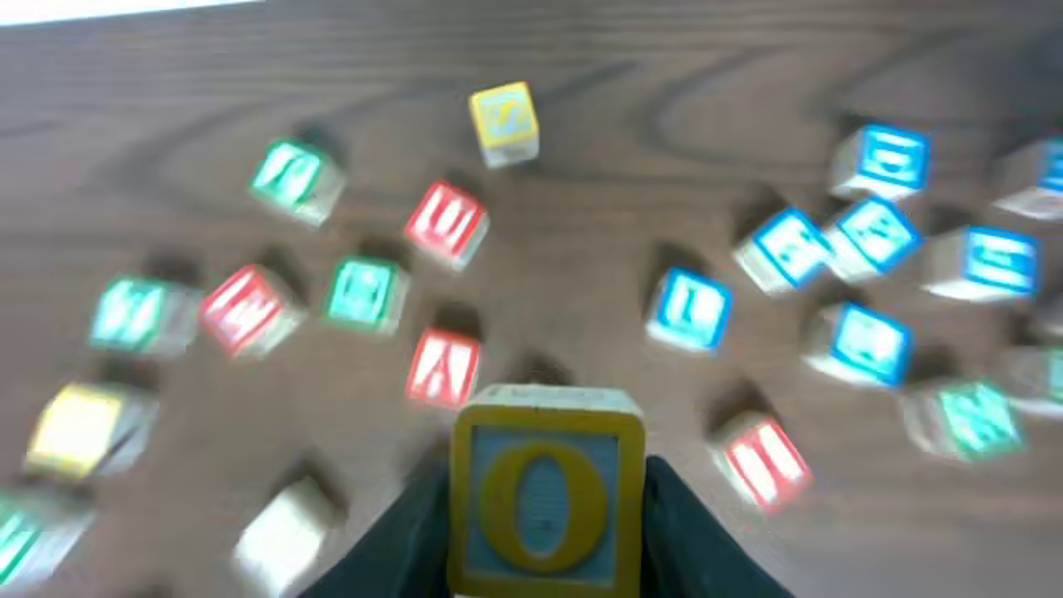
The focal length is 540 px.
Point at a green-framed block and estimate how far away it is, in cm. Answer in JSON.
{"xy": [371, 281], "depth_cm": 26.5}
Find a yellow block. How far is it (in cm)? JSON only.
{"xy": [78, 417], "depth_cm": 25.4}
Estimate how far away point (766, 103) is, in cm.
31.3
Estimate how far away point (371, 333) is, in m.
0.291
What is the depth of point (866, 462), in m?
0.285
